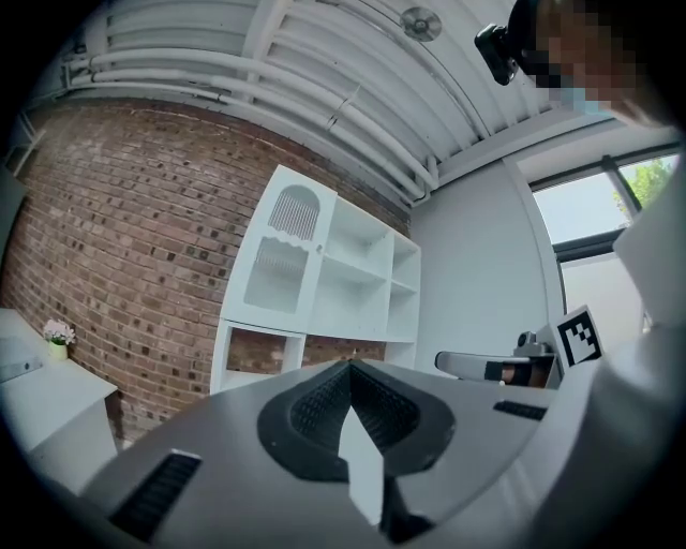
> The white cabinet at (x=354, y=288) — depth? Use meters. Tell me briefly.
0.975 meters, roughly.
> Which sits further from the lens, the point at (x=248, y=237) or the point at (x=353, y=232)? Tell me briefly.
The farther one is the point at (x=353, y=232).
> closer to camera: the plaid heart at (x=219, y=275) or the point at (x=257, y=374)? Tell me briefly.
I can't spot any plaid heart.
